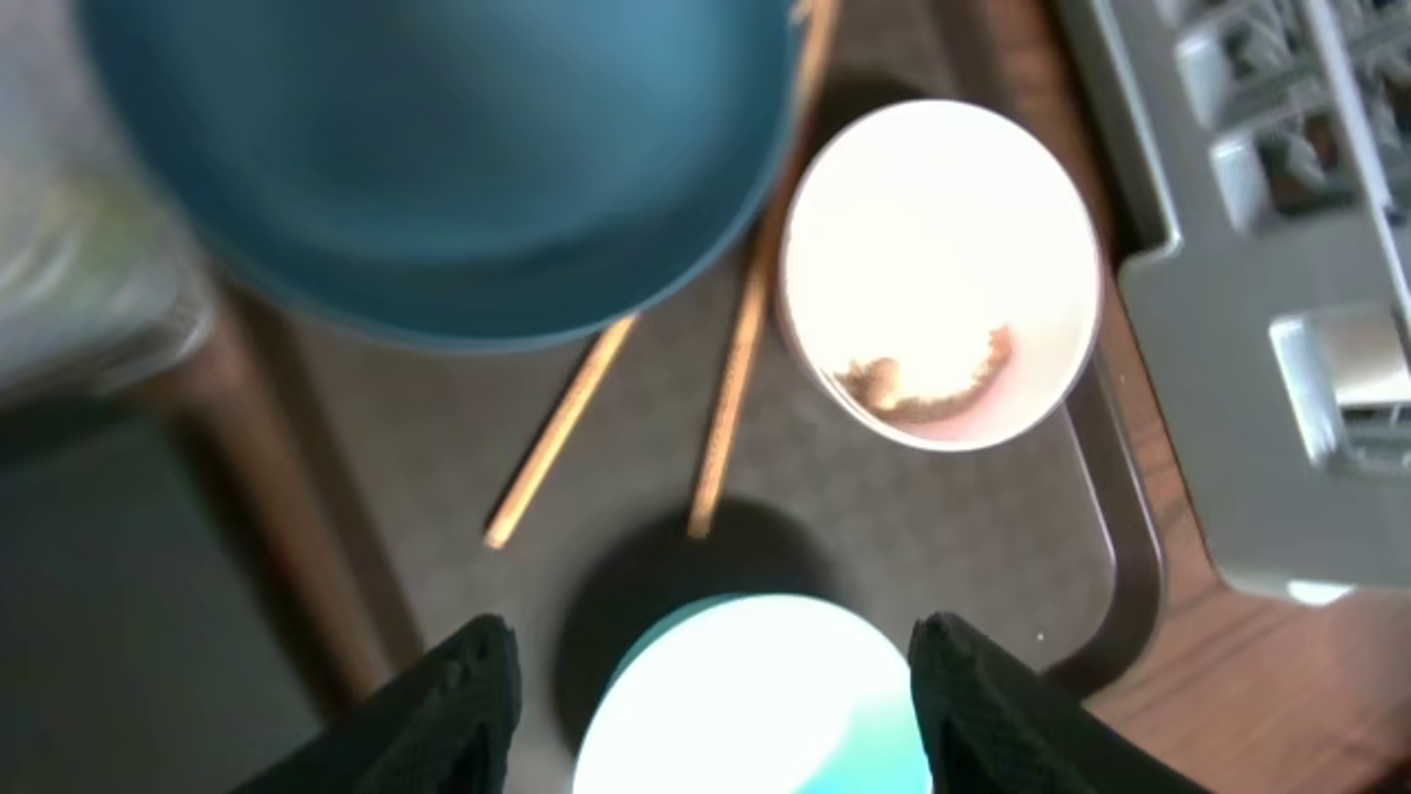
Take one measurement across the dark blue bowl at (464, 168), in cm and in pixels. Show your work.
Actual span ≈ 17.1 cm
Edge pixels: (157, 175), (772, 175)
Apparent span = 772 − 157 = 615 px
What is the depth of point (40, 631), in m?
0.22
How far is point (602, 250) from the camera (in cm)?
25.3
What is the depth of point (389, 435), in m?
0.24
